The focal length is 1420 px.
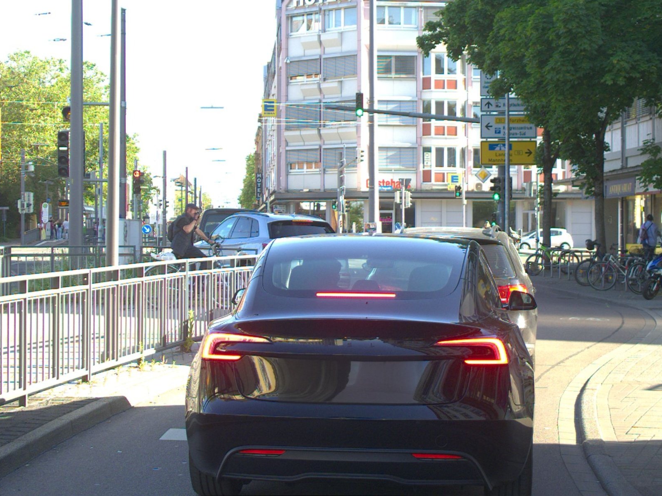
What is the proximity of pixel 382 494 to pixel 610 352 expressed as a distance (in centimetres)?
937

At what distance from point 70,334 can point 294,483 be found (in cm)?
453

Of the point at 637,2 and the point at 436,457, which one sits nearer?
the point at 436,457

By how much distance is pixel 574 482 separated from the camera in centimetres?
853

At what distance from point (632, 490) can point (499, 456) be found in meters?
1.56

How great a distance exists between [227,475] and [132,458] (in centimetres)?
215

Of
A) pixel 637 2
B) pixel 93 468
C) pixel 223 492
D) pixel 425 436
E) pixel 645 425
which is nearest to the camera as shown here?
pixel 425 436

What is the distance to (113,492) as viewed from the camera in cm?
801

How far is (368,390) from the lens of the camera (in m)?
6.84

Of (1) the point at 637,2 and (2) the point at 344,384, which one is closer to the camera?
(2) the point at 344,384

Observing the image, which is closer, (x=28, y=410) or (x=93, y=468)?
(x=93, y=468)

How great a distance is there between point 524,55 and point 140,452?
87.4 feet

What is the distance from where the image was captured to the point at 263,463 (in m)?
6.91

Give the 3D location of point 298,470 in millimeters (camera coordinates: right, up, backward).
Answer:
(-159, -1066, -6846)

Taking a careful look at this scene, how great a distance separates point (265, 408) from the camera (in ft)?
22.8

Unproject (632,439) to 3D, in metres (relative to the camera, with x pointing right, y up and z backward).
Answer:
(2.12, -1.34, -10.01)

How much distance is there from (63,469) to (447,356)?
2.98 metres

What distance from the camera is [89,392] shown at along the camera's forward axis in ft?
37.3

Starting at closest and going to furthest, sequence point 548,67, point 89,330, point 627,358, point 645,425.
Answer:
point 645,425 → point 89,330 → point 627,358 → point 548,67

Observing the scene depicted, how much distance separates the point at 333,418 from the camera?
6.87 meters

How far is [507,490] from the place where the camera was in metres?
7.06

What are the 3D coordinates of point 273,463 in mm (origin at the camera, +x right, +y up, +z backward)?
(-279, -1046, -6914)

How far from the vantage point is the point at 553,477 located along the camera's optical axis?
8.67m
